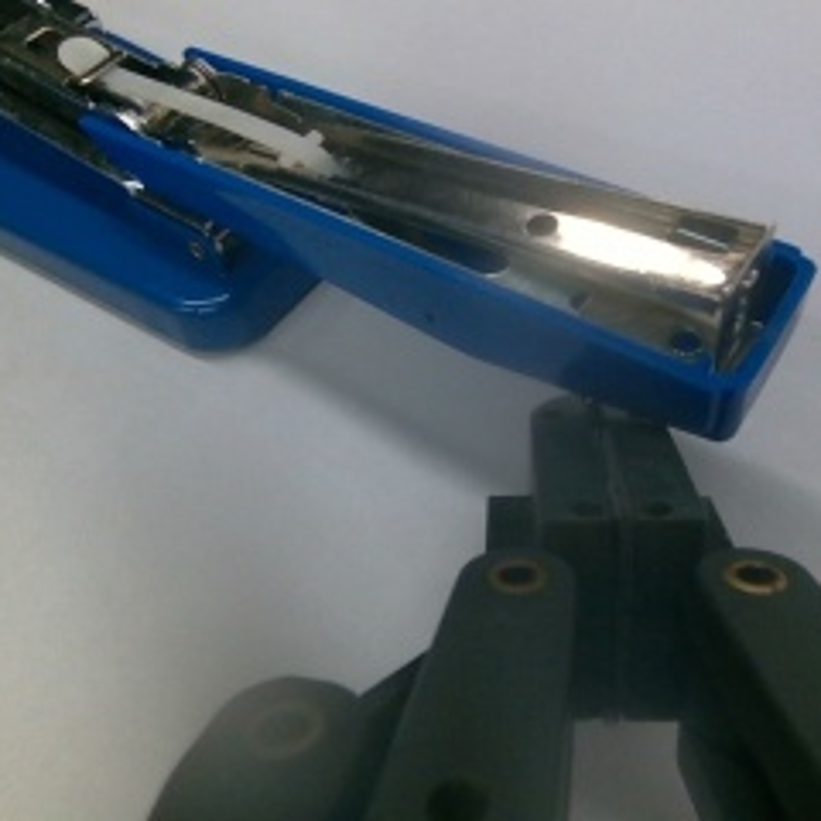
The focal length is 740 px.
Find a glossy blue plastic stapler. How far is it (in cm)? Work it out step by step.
Location: (193, 183)
Edge pixels: (240, 342), (322, 89)
Apparent size = sqrt((322 - 240)^2 + (342 - 89)^2) = 266 px
Physical size ≈ 4.5 cm
Depth = focal length * physical size / apparent size = 740 * 4.5 / 266 = 12.5 cm
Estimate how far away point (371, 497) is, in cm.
11.6
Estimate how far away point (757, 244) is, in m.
0.085
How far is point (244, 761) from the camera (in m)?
0.051
